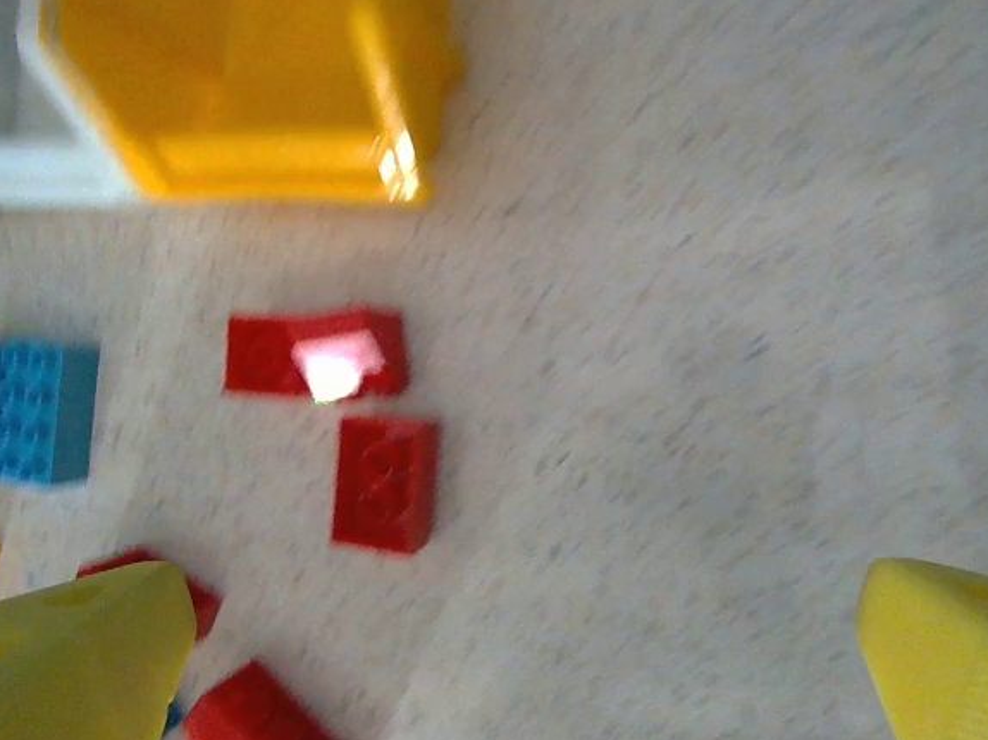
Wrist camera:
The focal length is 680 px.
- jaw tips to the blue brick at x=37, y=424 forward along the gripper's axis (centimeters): 17.3
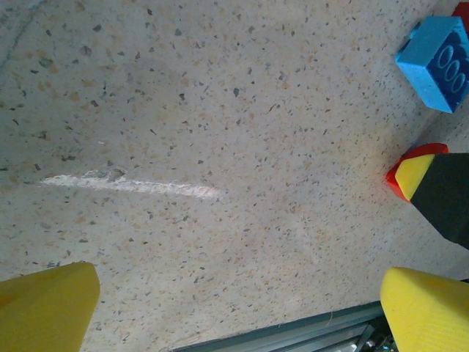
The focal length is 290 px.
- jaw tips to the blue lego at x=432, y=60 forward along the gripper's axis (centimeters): 11.8
